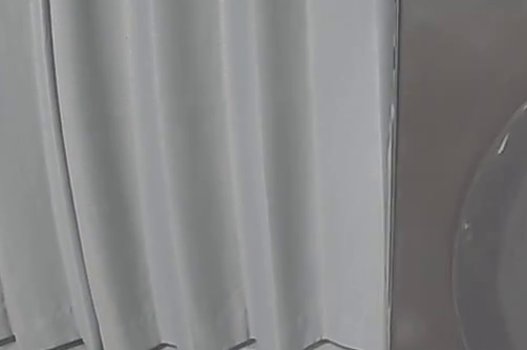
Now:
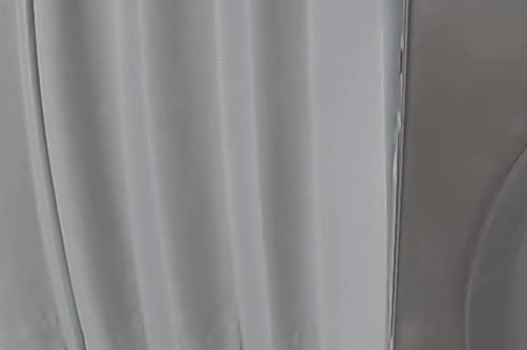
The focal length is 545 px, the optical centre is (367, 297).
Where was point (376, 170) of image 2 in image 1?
[373, 160]
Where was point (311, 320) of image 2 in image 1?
[314, 304]
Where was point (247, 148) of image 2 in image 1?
[252, 141]
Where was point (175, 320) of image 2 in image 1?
[186, 306]
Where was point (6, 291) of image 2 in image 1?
[23, 282]
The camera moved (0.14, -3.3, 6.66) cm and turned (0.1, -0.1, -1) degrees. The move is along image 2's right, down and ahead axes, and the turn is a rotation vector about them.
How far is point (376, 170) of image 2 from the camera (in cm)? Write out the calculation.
Match in image 1: (373, 160)
Lens distortion: small
Without the rotation = (373, 160) rotated by (-0.1, 0.1, 1) degrees = (376, 161)
Shift in y = 161 - 170 = -9 px, too small to triangulate
Depth by eye ~ 94.5 cm
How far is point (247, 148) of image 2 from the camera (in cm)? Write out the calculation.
Match in image 1: (252, 141)
Lens distortion: small
Without the rotation = (252, 141) rotated by (-0.1, 0.1, 1) degrees = (256, 140)
Shift in x = 256 - 247 = 9 px, too small to triangulate
Depth by eye ~ 93.4 cm
